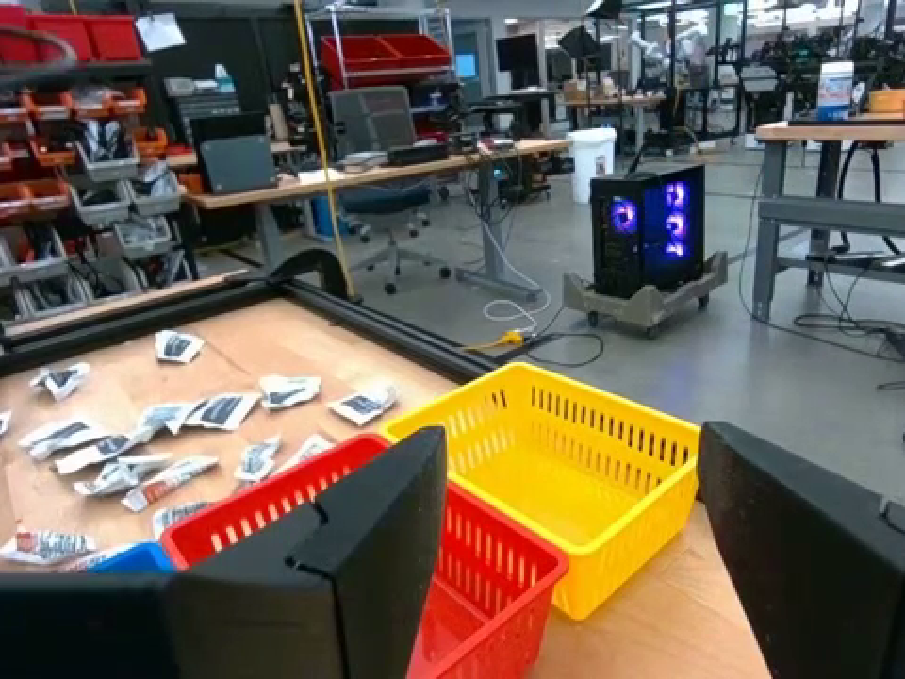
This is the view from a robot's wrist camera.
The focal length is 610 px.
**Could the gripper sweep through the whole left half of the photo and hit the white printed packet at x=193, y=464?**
yes

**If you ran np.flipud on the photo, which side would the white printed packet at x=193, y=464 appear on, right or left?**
left

